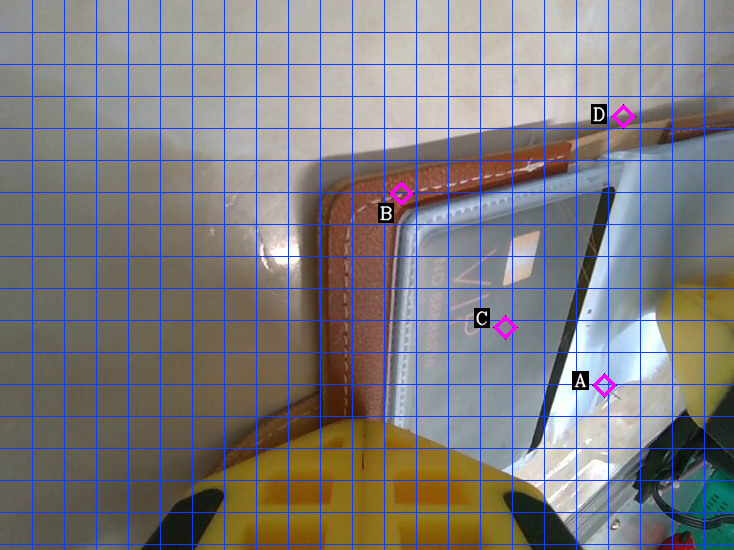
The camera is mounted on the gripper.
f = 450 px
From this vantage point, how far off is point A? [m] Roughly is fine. Around 0.17 m
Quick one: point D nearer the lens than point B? No
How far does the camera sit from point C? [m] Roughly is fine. Around 0.10 m
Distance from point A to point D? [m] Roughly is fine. Around 0.10 m
